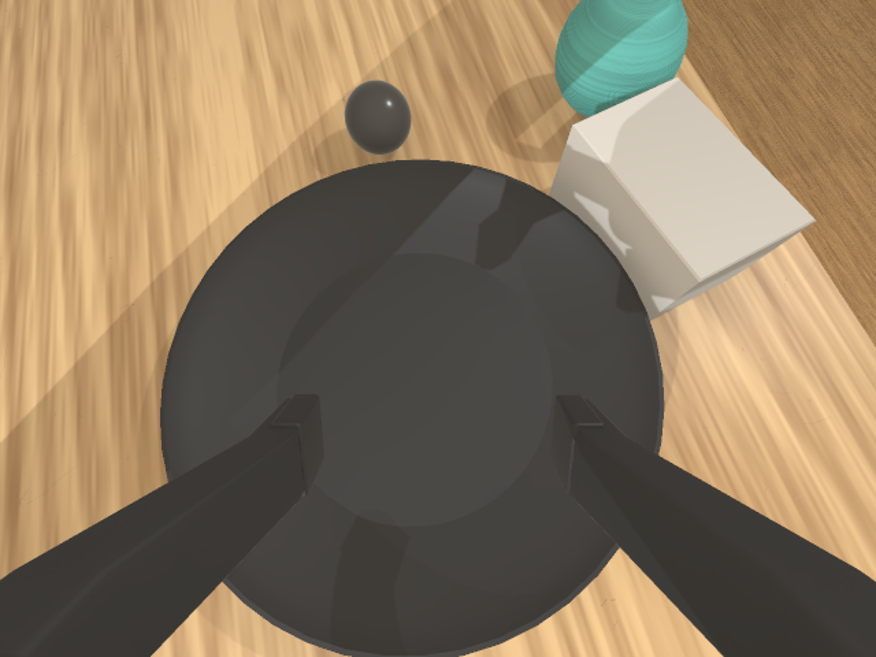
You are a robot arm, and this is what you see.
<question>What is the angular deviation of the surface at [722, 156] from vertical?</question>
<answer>about 90°</answer>
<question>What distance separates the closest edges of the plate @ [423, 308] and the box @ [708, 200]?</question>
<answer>about 0.007 m</answer>
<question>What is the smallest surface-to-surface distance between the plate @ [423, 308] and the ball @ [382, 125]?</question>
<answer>about 0.022 m</answer>
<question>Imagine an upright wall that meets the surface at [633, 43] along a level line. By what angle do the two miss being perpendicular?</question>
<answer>about 47°</answer>
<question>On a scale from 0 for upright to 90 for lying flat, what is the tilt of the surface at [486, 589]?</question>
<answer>about 56°</answer>
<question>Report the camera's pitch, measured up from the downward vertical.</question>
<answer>about 19°</answer>
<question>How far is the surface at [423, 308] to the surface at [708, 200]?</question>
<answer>about 0.136 m</answer>
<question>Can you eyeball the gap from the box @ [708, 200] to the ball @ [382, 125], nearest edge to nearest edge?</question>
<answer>about 0.087 m</answer>
